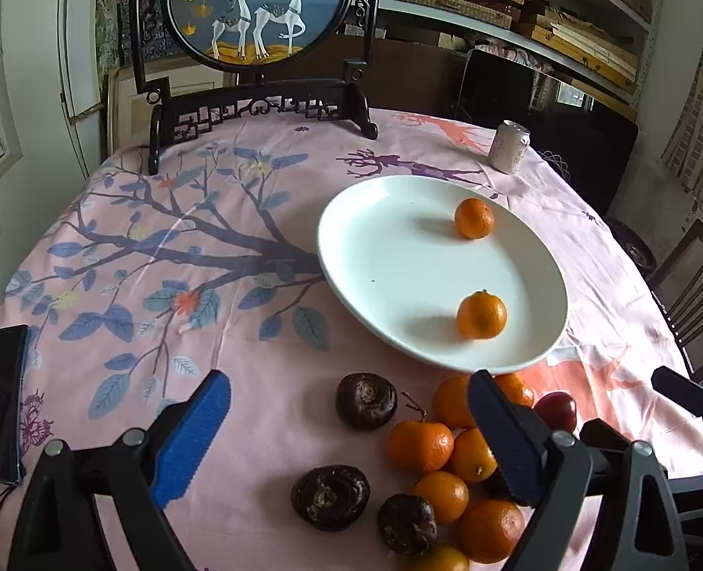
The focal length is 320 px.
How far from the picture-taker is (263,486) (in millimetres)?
163

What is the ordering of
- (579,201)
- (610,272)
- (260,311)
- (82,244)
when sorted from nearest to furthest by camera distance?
(260,311) → (82,244) → (610,272) → (579,201)

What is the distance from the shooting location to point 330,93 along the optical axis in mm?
499

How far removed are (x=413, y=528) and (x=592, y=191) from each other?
1632 mm

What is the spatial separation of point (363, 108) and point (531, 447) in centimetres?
56.8

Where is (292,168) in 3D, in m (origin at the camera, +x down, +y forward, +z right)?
(-0.156, 0.400, -0.079)

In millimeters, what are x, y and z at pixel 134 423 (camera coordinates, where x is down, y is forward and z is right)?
(97, 169, -151)

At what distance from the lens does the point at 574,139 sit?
1.021m

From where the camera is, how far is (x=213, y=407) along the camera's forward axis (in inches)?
3.82

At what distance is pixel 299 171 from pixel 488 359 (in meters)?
0.318

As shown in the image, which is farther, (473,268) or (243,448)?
(473,268)

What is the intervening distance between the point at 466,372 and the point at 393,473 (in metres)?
0.083

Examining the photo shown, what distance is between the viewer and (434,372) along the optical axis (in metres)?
0.232

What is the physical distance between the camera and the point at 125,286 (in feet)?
0.815

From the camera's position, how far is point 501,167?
0.503 metres

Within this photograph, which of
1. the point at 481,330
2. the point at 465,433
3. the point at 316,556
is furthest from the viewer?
the point at 481,330

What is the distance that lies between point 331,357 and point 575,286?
0.309 meters

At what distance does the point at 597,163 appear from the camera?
41.92 inches

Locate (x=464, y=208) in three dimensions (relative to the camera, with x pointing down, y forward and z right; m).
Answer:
(-0.083, 0.323, 0.122)

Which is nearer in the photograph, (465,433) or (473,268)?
(465,433)

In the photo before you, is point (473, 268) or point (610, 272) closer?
point (473, 268)

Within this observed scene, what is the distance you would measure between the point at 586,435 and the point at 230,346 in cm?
23.5

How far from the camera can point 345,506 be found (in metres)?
0.147
